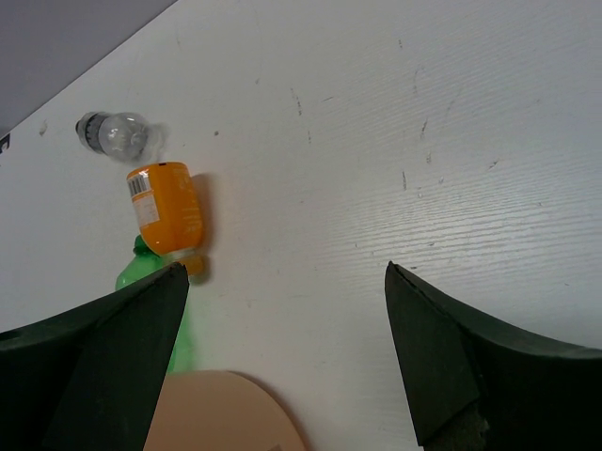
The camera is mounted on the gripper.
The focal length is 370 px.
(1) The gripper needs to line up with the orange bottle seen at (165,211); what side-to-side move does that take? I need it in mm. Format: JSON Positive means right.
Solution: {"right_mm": -130}
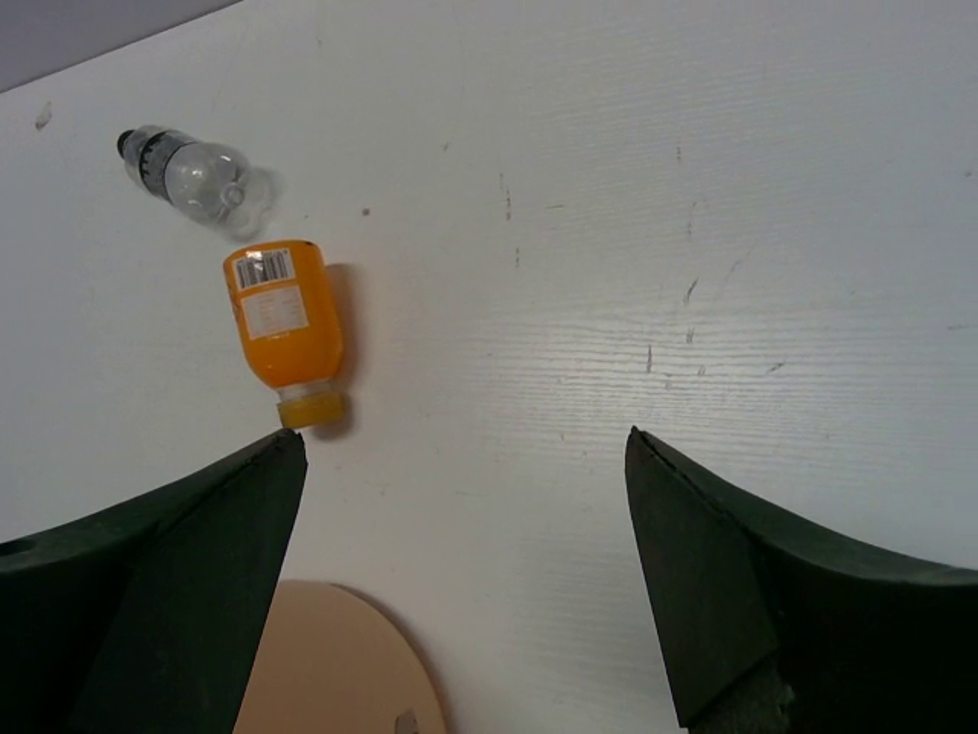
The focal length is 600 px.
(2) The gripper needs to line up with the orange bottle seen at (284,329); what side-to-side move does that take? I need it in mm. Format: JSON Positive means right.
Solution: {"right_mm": -122}
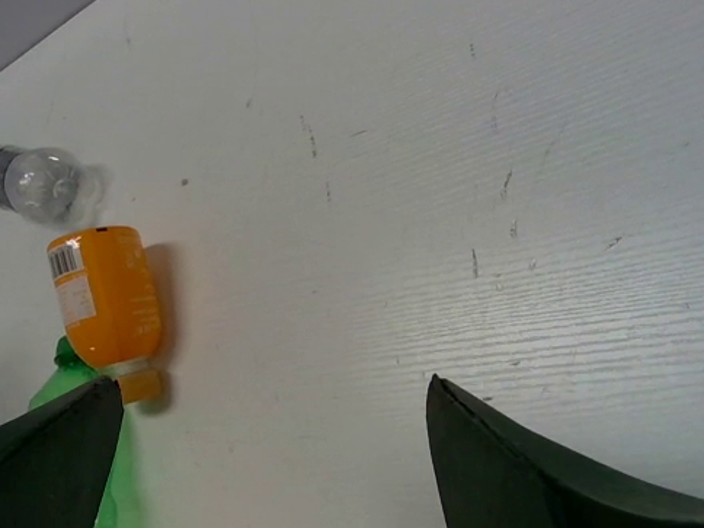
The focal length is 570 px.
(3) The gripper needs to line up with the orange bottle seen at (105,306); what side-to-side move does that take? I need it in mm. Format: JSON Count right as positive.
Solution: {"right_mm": -119}
